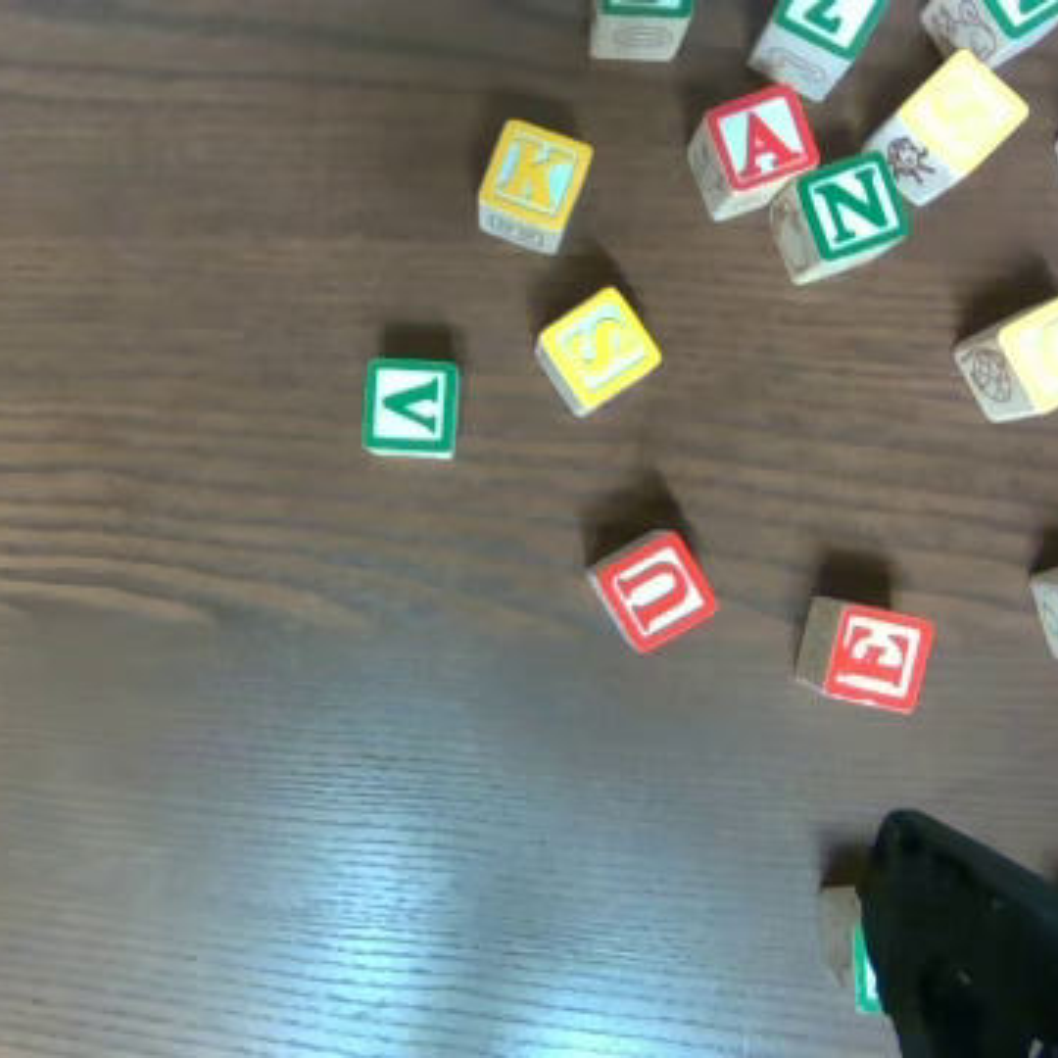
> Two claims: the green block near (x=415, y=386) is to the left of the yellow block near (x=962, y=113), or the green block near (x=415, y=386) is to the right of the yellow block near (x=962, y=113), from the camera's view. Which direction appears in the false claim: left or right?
Right
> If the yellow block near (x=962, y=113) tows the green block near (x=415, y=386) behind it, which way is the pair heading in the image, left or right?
Right
